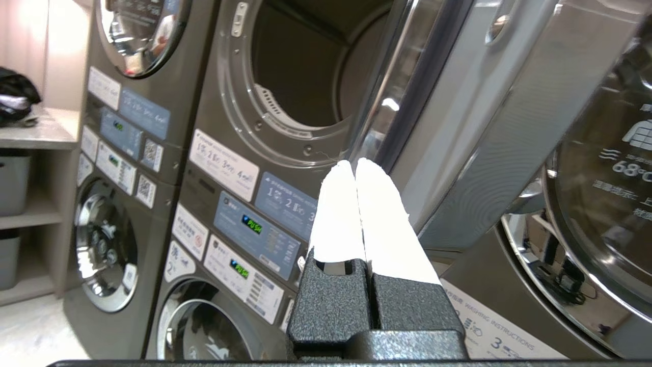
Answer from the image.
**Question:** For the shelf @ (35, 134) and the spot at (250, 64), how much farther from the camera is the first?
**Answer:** My estimate is 0.570 m.

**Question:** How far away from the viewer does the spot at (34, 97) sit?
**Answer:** That's 1.484 m.

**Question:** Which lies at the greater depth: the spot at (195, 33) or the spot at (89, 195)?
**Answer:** The spot at (89, 195) is further.

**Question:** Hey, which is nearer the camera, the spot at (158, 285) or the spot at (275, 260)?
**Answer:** It's the spot at (275, 260).

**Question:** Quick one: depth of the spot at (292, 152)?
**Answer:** Roughly 0.766 m.

